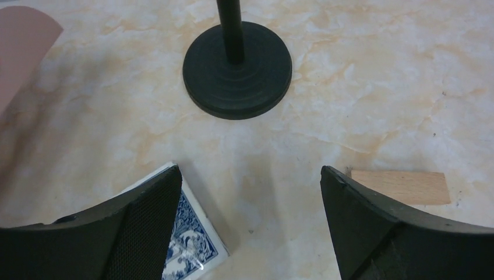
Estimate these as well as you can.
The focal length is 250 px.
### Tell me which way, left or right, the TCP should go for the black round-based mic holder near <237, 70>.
Left.

